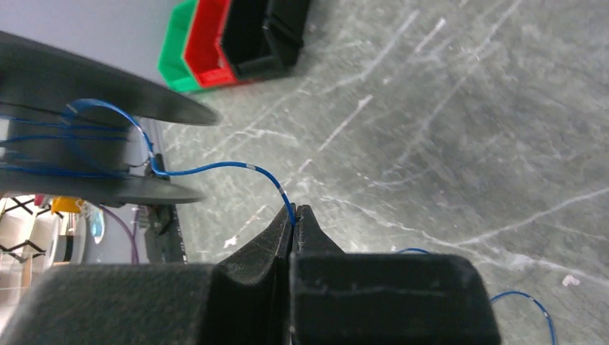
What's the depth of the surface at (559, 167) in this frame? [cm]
Approximately 24.9 centimeters.
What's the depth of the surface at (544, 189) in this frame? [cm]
Approximately 25.2 centimeters.
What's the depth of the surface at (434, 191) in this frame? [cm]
Approximately 30.9 centimeters.
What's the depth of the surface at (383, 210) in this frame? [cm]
Approximately 33.9 centimeters.
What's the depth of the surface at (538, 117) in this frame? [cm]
Approximately 26.6 centimeters.
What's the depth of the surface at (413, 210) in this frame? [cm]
Approximately 31.8 centimeters.
